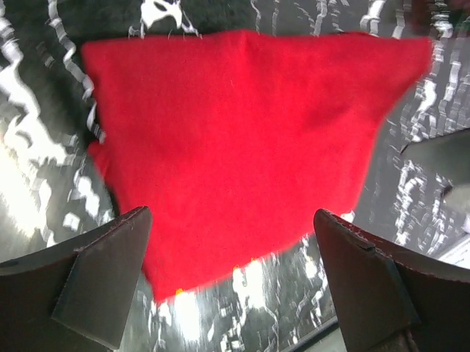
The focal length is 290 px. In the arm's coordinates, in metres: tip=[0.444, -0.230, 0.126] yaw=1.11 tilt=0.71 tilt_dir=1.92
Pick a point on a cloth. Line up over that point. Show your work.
Cloth: at (240, 131)
Spot straight below the gripper: (176, 168)
Offset right in the picture ≈ 0.056 m
Offset up in the picture ≈ 0.023 m
Picture right, in the arm's axes = (cos(yaw), sin(yaw)) = (cos(1.11), sin(1.11)) = (0.445, 0.896)
Picture up, in the arm's axes = (-sin(yaw), cos(yaw)) = (-0.896, 0.445)
Move = offset right * picture right + offset up * picture up = 0.056 * (0.445, 0.896) + 0.023 * (-0.896, 0.445) = (0.004, 0.060) m
Goal = tip + move = (0.444, -0.230) + (0.004, 0.060) = (0.448, -0.170) m
Distance to move = sqrt(0.004^2 + 0.060^2) = 0.060 m
Lined up already (within 0.02 m)? 0.060 >= 0.02, so no
